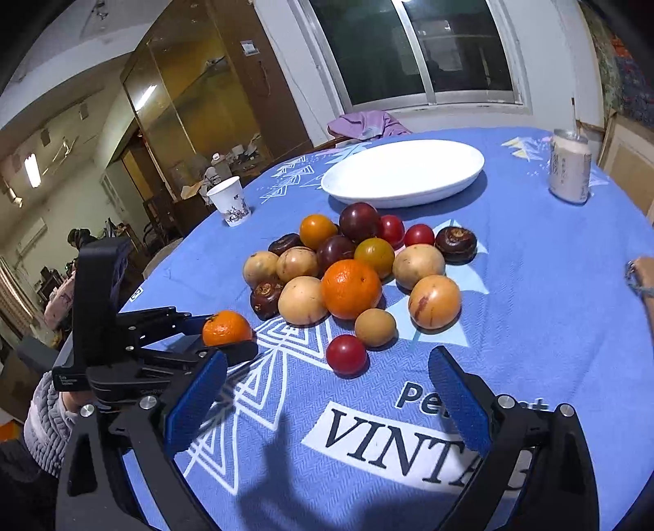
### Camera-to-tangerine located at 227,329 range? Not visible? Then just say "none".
20.1cm

